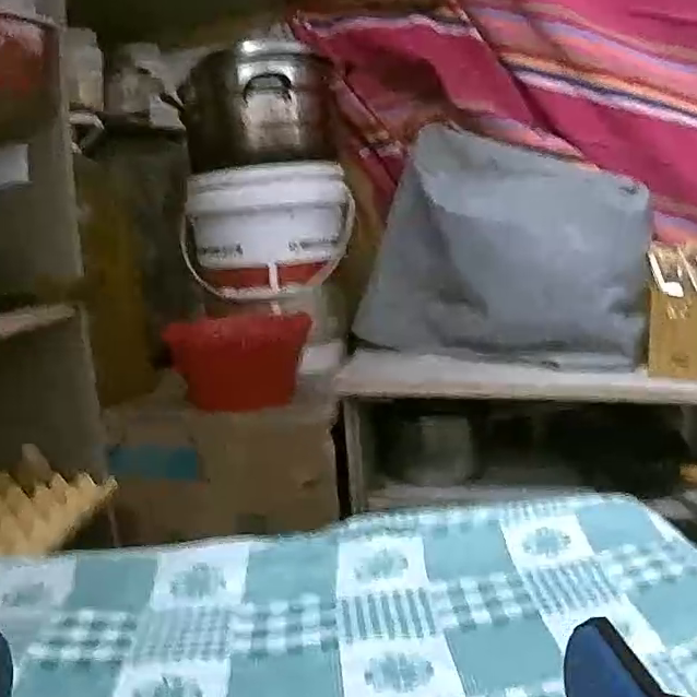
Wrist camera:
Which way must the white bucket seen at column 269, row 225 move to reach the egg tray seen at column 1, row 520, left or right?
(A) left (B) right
A
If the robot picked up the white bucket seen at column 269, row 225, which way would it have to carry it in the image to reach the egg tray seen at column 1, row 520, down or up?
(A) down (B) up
A
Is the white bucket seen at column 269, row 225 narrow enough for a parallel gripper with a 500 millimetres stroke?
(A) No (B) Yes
B
